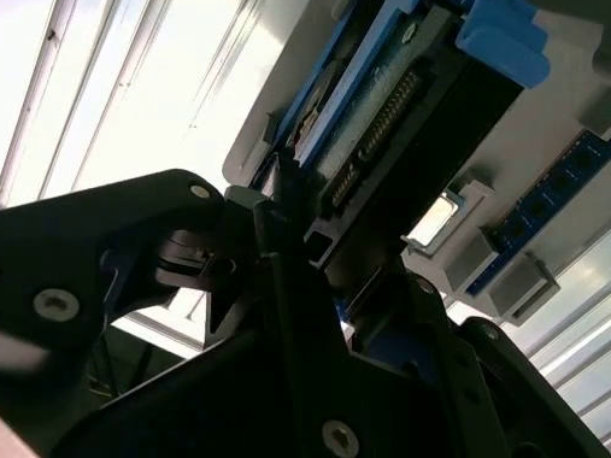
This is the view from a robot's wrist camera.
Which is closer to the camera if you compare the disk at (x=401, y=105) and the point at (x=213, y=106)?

The disk at (x=401, y=105)

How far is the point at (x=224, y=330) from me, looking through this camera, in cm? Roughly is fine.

10 centimeters

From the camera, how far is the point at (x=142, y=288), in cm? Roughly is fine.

10 centimeters

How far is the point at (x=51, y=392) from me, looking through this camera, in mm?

65 millimeters

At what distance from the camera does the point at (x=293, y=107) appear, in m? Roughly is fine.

0.22 meters

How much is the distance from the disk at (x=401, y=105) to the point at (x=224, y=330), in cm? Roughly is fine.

6 centimeters

